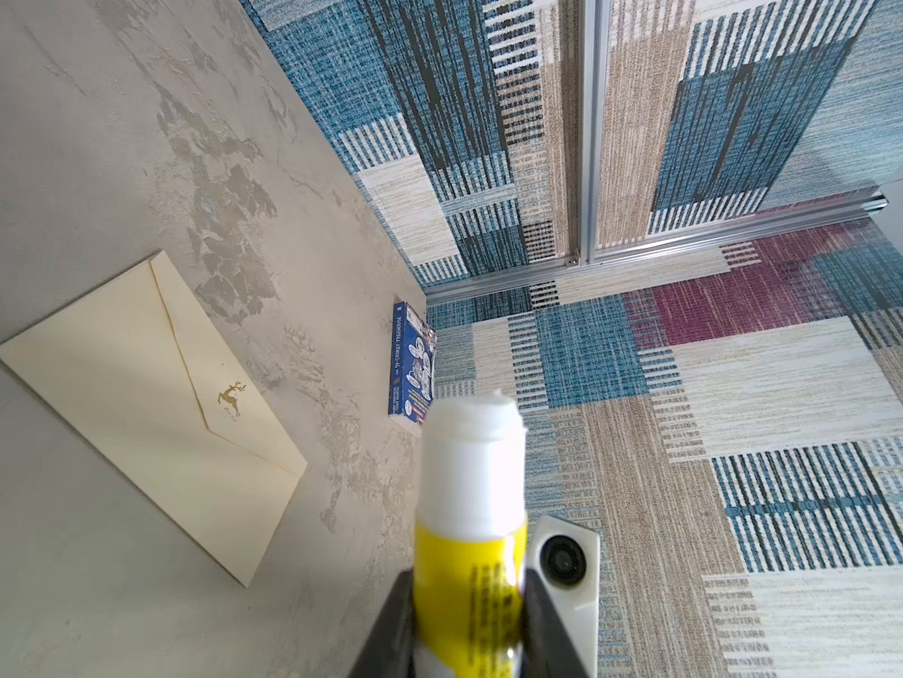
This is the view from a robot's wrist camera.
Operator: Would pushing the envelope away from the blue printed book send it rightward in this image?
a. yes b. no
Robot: b
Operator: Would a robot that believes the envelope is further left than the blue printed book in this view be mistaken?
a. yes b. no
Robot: b
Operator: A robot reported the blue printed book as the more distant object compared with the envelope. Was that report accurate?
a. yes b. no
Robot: a
